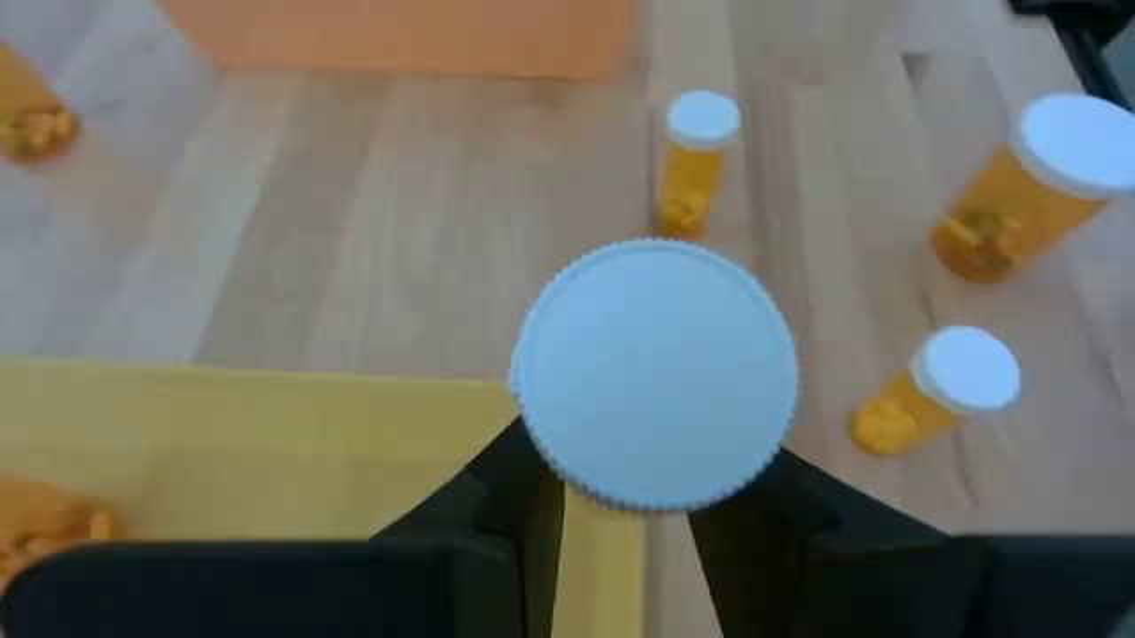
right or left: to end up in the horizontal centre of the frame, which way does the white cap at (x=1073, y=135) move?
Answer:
left
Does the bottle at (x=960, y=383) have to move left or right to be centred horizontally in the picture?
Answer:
left
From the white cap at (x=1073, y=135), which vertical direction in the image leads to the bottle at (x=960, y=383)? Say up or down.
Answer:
down
